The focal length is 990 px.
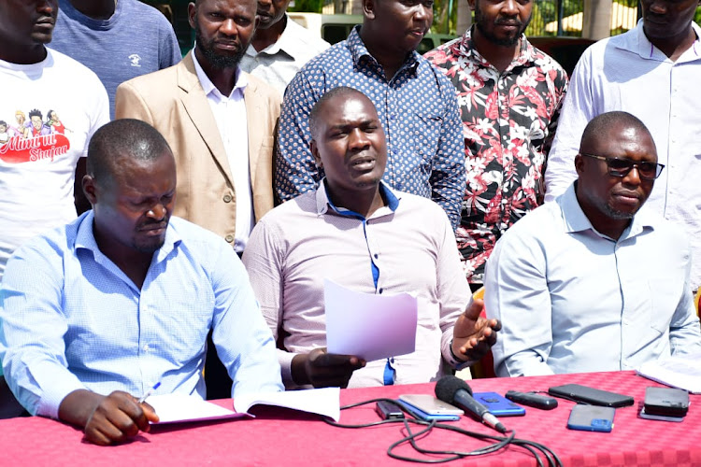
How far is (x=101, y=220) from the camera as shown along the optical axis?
124 inches

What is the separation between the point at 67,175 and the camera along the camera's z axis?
3.97 m

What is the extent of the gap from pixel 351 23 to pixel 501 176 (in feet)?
30.8

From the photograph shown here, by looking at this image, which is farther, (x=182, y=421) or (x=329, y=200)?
(x=329, y=200)

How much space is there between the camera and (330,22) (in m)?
13.6

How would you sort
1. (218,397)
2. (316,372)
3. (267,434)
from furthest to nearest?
(218,397) > (316,372) > (267,434)

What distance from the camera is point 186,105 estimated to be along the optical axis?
4.14m

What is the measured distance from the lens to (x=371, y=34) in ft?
14.7

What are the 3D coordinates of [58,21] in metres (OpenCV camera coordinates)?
(-1.34, -0.97, 4.51)

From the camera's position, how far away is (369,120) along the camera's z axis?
154 inches

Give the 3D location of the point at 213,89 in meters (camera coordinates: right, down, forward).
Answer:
(-0.59, -0.62, 4.25)

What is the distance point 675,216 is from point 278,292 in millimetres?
2052

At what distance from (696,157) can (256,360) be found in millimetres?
2549

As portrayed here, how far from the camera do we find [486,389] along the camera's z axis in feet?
10.1

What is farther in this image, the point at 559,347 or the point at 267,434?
the point at 559,347

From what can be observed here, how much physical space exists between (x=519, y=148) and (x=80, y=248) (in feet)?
7.67

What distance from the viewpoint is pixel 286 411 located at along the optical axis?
2.83 m

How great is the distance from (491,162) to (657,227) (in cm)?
100

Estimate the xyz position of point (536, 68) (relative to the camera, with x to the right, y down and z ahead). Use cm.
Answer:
(92, -81, 486)

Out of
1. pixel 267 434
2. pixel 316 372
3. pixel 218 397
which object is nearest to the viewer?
pixel 267 434

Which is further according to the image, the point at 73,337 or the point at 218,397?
the point at 218,397

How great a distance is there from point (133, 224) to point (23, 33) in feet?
4.10

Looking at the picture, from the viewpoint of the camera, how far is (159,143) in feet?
10.4
